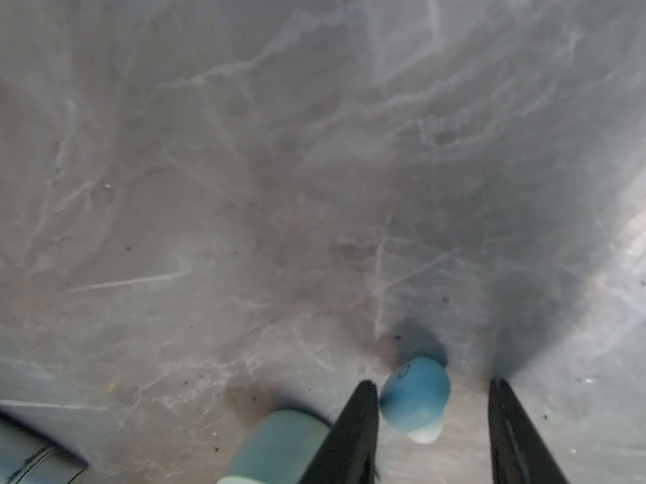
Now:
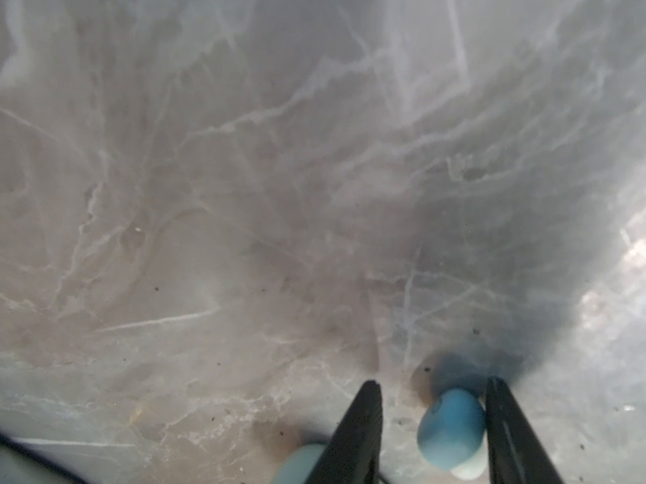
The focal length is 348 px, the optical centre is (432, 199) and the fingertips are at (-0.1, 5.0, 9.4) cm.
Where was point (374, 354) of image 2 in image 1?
[345, 321]
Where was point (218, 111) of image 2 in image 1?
[188, 62]
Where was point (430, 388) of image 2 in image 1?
[399, 356]
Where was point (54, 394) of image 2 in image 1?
[26, 355]
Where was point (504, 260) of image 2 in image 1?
[474, 227]
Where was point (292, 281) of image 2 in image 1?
[264, 244]
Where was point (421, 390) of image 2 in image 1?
[390, 357]
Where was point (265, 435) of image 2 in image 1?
[238, 400]
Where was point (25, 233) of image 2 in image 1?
out of view
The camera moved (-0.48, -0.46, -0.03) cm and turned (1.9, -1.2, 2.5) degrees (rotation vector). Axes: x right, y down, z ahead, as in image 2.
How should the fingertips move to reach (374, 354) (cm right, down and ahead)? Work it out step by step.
Match in image 1: (345, 321)
Lens distortion: small
Without the rotation = (345, 321) rotated by (-1.9, 1.2, -2.5) degrees = (357, 337)
Disparity in x = 357 - 374 = -17 px
Pixels from centre = 357 - 432 = -75 px
Depth = (focal length * move right - pixels from centre * move ahead) / disparity = (348 * (-0.48) - (-75) * (-0.03)) / (-17) = (-167.04 - 2.25) / (-17) = -169.29 / (-17) = 10.0 cm
Right of the camera ~ -1.7 cm
Down from the camera ~ 4.2 cm
Offset = (right, down, depth) - fingertips = (-1.7, 4.2, 10.0) - (-0.1, 5.0, 9.4) = (-1.6, -0.8, 0.6) cm
Between the fingers? maybe
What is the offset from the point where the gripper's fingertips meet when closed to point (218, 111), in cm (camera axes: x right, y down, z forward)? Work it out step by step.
Match in image 1: (188, 62)
Lens distortion: small, but non-square pixels can throw off triangulation
Depth by eye ~ 7.9 cm
Right of the camera = (x - centre x) * depth / focal length = (218 - 432) * 7.9 / 348 = -4.9 cm
Down from the camera = (y - centre y) * depth / focal length = (111 - 199) * 7.9 / 348 = -2.0 cm
Offset = (right, down, depth) - fingertips = (-4.9, -2.0, 7.9) - (-0.1, 5.0, 9.4) = (-4.8, -7.0, -1.5) cm
Between the fingers? no
